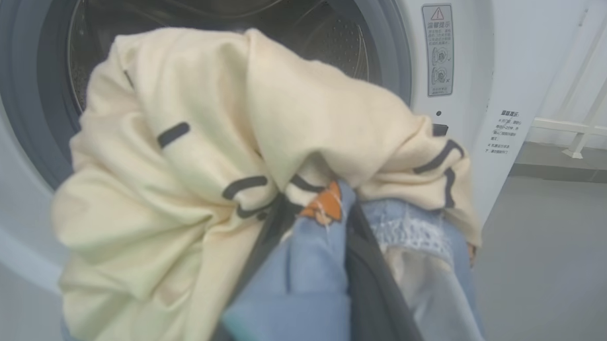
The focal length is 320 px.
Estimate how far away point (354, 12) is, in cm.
26.4
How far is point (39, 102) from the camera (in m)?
0.237
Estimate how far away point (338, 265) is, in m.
0.068
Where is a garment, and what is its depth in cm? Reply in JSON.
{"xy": [226, 123], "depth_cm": 8.5}
